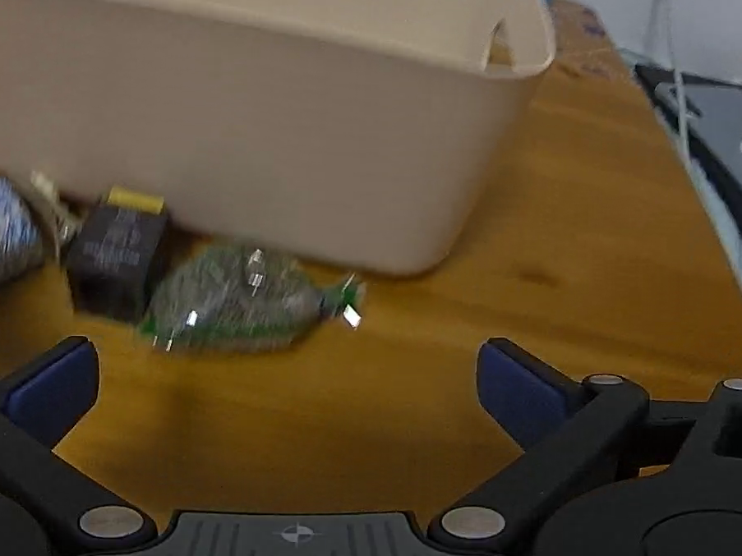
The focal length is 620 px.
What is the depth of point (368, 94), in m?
0.204
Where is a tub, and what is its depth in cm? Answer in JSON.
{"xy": [218, 62], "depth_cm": 20.6}
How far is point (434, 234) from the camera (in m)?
0.255
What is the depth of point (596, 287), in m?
0.301
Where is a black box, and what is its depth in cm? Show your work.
Location: (120, 255)
Edge pixels: (97, 316), (125, 206)
Span in the image = sqrt((125 - 97)^2 + (316 - 206)^2) = 114 px
Real span: about 4.6 cm
Distance from the camera = focal length * real span / span in the image = 620 * 4.6 / 114 = 25.0 cm
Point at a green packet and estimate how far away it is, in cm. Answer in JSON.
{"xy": [247, 300], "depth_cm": 22.7}
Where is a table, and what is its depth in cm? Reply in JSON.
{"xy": [588, 283], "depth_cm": 30.1}
